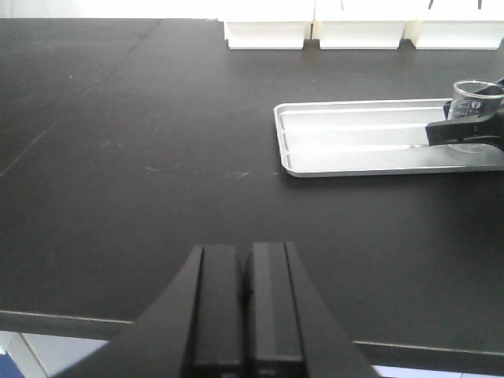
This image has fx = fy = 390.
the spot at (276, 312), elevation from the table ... 14.9 cm.
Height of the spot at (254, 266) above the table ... 14.5 cm.
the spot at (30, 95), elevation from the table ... 0.0 cm.
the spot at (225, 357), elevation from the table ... 15.1 cm.
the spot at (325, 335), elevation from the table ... 15.3 cm.
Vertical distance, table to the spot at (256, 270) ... 14.5 cm.
